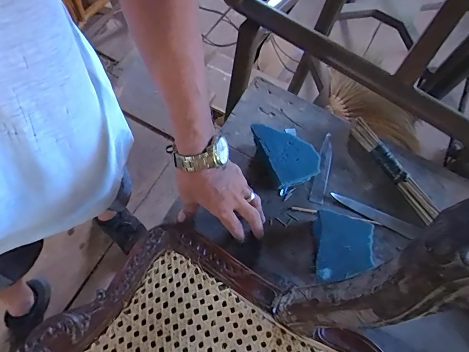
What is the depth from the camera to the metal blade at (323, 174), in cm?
60.1
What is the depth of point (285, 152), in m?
0.541
